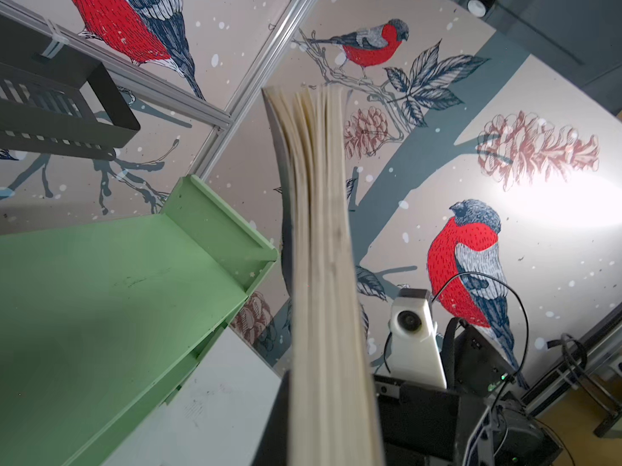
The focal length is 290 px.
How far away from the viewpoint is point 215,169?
841mm

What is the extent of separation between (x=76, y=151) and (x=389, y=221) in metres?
0.615

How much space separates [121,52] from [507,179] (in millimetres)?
799

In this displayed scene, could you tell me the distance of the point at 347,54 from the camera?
2.289ft

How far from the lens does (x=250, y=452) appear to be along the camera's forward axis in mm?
589

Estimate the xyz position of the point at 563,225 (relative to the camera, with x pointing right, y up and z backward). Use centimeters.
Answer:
(55.8, 1.7, -63.6)

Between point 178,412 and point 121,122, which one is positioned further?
point 178,412

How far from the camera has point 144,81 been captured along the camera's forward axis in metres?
0.479

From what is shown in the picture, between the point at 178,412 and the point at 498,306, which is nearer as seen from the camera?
the point at 178,412

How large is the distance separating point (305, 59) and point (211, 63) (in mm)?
241

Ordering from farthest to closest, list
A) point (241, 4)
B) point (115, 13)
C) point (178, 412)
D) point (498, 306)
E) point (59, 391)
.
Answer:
point (498, 306) > point (241, 4) > point (178, 412) > point (115, 13) > point (59, 391)

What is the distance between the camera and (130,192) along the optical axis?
2.309 ft

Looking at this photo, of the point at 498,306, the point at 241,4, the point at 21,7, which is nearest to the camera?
the point at 21,7

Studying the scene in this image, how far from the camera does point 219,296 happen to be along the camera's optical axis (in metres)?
0.417

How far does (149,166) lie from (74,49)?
1.159 ft

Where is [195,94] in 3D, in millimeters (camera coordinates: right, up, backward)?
(-269, 302, -653)

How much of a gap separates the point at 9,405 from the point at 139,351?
9.2cm

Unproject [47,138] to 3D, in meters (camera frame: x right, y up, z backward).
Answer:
(-0.283, 0.095, -0.305)

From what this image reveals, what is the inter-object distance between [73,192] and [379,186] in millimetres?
667

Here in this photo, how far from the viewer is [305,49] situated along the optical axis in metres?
0.727

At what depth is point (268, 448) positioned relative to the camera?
0.065m

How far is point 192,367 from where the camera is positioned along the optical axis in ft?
1.608

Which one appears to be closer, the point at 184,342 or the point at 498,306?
the point at 184,342
